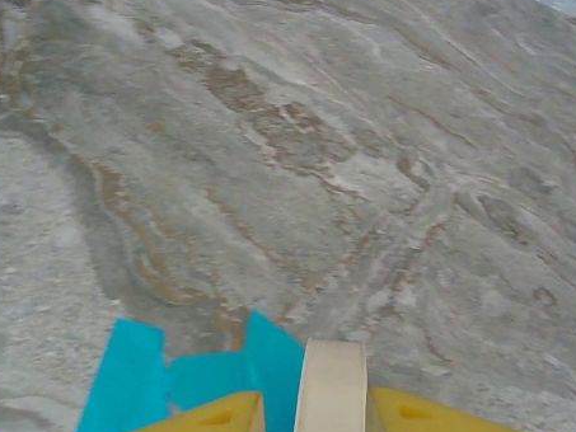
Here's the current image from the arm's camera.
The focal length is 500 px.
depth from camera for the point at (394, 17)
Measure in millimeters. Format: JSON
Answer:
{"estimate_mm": 355}
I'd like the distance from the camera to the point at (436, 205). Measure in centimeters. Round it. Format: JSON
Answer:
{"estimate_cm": 29}
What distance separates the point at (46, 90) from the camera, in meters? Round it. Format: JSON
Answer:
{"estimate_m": 0.27}
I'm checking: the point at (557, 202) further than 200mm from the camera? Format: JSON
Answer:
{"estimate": true}
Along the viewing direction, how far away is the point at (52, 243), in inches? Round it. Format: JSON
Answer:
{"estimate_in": 9}
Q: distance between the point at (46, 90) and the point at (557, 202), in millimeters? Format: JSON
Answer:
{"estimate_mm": 310}
